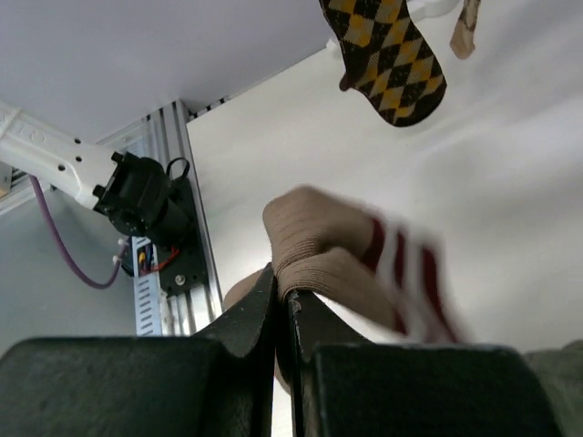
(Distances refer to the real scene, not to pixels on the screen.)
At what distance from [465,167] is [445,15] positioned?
294 millimetres

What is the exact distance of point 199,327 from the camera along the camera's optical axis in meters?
0.451

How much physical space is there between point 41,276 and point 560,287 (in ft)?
2.409

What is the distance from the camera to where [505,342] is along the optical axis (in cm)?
33.2

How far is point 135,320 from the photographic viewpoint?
0.492 meters

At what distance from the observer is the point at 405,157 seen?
1.517 feet

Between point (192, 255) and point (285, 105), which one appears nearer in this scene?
point (192, 255)

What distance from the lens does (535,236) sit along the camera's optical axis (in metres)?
0.365

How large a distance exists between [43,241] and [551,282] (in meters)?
0.768

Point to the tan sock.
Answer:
[320, 240]

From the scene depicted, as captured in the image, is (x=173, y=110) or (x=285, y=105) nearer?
(x=285, y=105)

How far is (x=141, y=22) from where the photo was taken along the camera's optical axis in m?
0.576

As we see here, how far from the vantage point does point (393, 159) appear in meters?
0.467

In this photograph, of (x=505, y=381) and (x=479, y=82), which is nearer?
(x=505, y=381)

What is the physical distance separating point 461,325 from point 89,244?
1.870ft

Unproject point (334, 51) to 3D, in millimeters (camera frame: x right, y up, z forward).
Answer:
(72, 283, 591)

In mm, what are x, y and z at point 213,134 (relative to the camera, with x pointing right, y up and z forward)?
(-135, 151, 619)

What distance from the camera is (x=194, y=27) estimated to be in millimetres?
607
